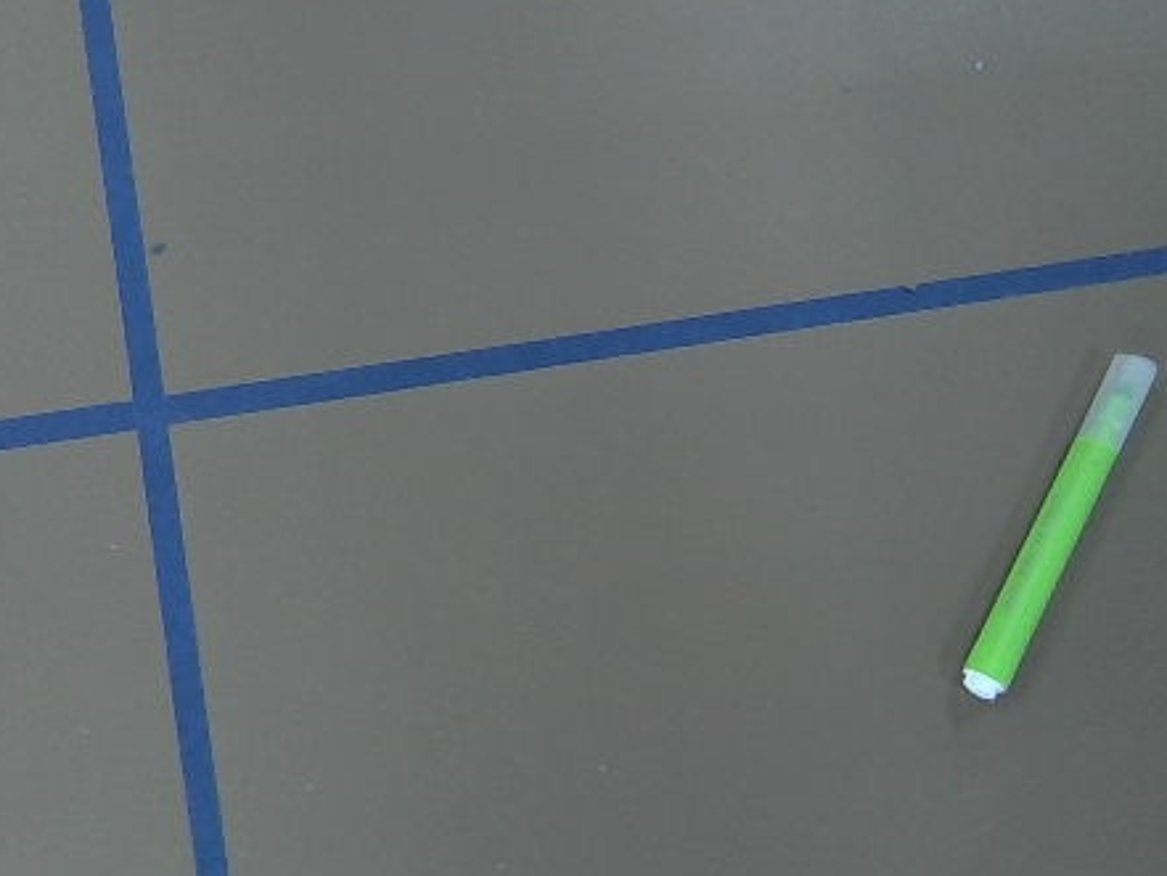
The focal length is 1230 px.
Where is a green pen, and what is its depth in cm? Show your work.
Position in the image: (996, 655)
Opposite edges: (976, 696), (1139, 358)
Size in pixels = √((1139 − 976)² + (696 − 358)²) = 375 px
True size ≈ 11.6 cm
Depth = focal length × true size / size in pixels = 1230 × 11.6 / 375 = 38.0 cm
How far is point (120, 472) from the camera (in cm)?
39.1
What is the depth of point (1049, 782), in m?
0.375
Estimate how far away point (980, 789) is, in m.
0.376
